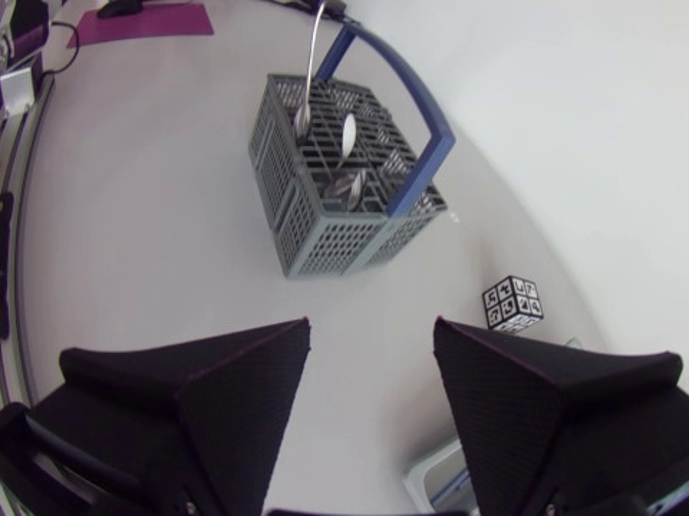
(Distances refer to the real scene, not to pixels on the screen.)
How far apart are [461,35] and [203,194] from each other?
0.760m

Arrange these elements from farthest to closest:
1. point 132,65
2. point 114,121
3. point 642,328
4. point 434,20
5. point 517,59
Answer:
point 434,20 > point 517,59 > point 642,328 > point 132,65 > point 114,121

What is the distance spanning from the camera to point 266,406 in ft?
0.261

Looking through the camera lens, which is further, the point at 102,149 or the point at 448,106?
the point at 448,106

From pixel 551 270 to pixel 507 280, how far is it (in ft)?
0.903

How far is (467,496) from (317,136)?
411mm

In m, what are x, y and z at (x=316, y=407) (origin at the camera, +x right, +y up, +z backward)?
(-0.029, -0.141, -0.284)

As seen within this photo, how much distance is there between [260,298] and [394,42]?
924mm

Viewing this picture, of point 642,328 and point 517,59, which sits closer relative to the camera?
point 642,328

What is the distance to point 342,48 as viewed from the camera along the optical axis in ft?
1.041

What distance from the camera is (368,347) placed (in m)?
0.339

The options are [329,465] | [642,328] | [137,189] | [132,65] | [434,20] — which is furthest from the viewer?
[434,20]

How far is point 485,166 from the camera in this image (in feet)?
2.283

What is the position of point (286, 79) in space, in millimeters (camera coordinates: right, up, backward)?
(-72, 205, -334)

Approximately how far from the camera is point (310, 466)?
0.250 meters

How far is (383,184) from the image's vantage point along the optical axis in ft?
0.965

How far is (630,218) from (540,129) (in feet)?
0.943

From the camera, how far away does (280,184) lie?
1.067 ft

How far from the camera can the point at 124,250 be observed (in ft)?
0.922

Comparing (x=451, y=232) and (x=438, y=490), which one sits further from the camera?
(x=451, y=232)

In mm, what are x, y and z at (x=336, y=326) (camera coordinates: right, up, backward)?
(-9, -72, -339)

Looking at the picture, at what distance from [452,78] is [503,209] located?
40.0 centimetres

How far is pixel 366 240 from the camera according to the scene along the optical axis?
29.9 cm
